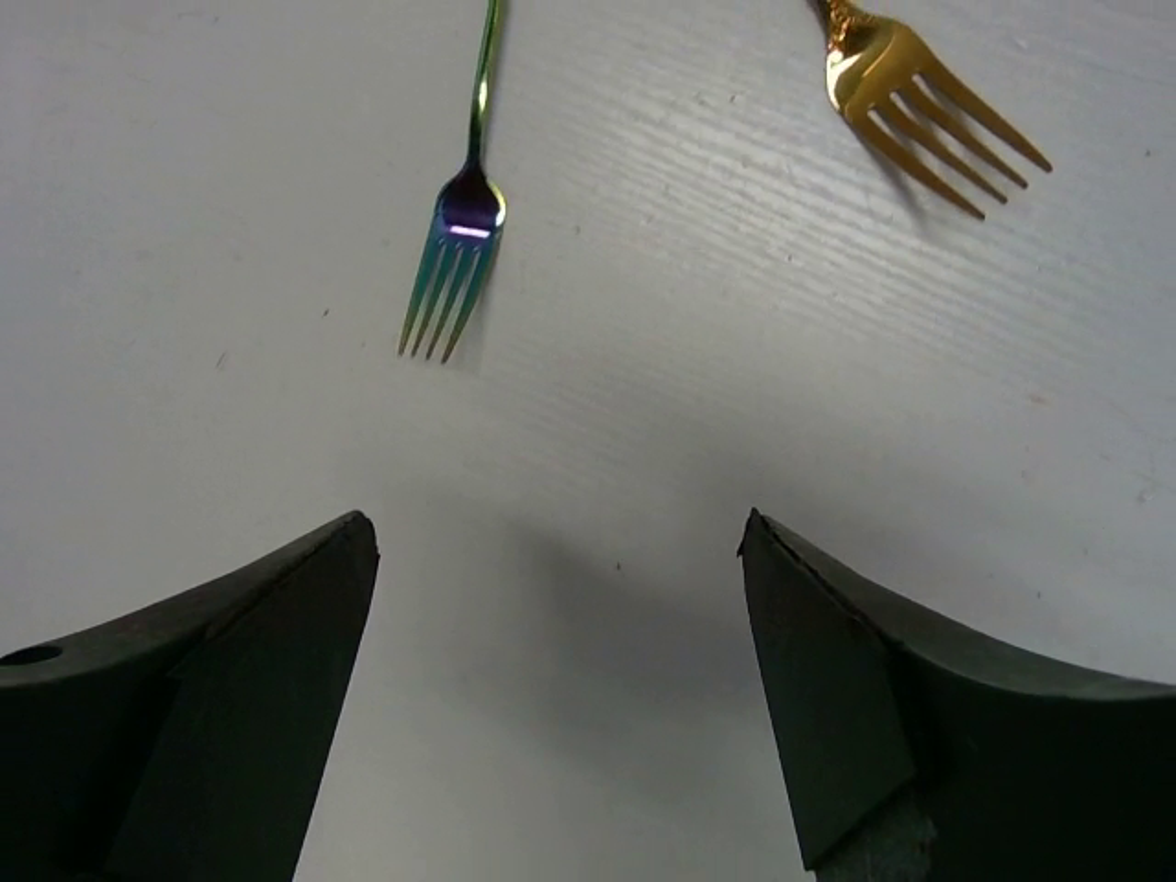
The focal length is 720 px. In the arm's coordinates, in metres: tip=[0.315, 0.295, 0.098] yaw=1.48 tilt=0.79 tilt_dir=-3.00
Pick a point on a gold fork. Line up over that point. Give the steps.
Gold fork: pixel (888, 81)
Where the gripper would land: (630, 472)
Error right in the picture ≈ 0.071 m
Error up in the picture ≈ 0.112 m
Picture right, in the arm's axes = (cos(yaw), sin(yaw)) = (cos(1.48), sin(1.48)) = (0.091, 0.996)
Picture up, in the arm's axes = (-sin(yaw), cos(yaw)) = (-0.996, 0.091)
Move = error right · picture right + error up · picture up = 0.071 · (0.091, 0.996) + 0.112 · (-0.996, 0.091) = (-0.105, 0.081) m
New position = tip + move = (0.315, 0.295) + (-0.105, 0.081) = (0.210, 0.376) m
Distance to move = √((-0.105)² + 0.081²) = 0.133 m
Lined up already (within 0.02 m)? 0.133 ≥ 0.02, so no
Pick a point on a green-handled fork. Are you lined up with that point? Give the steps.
Green-handled fork: pixel (467, 225)
Where the gripper would land: (630, 472)
Error right in the picture ≈ -0.052 m
Error up in the picture ≈ 0.079 m
Picture right, in the arm's axes = (cos(yaw), sin(yaw)) = (cos(1.48), sin(1.48)) = (0.091, 0.996)
Picture up, in the arm's axes = (-sin(yaw), cos(yaw)) = (-0.996, 0.091)
Move = error right · picture right + error up · picture up = -0.052 · (0.091, 0.996) + 0.079 · (-0.996, 0.091) = (-0.083, -0.045) m
New position = tip + move = (0.315, 0.295) + (-0.083, -0.045) = (0.232, 0.250) m
Distance to move = √((-0.083)² + (-0.045)²) = 0.094 m
Lined up (within 0.02 m)? 0.094 ≥ 0.02, so no
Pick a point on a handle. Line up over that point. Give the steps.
Handle: pixel (480, 111)
Where the gripper would land: (630, 472)
Error right in the picture ≈ -0.047 m
Error up in the picture ≈ 0.112 m
Picture right, in the arm's axes = (cos(yaw), sin(yaw)) = (cos(1.48), sin(1.48)) = (0.091, 0.996)
Picture up, in the arm's axes = (-sin(yaw), cos(yaw)) = (-0.996, 0.091)
Move = error right · picture right + error up · picture up = -0.047 · (0.091, 0.996) + 0.112 · (-0.996, 0.091) = (-0.116, -0.037) m
New position = tip + move = (0.315, 0.295) + (-0.116, -0.037) = (0.199, 0.258) m
Distance to move = √((-0.116)² + (-0.037)²) = 0.122 m
Lined up already (within 0.02 m)? 0.122 ≥ 0.02, so no
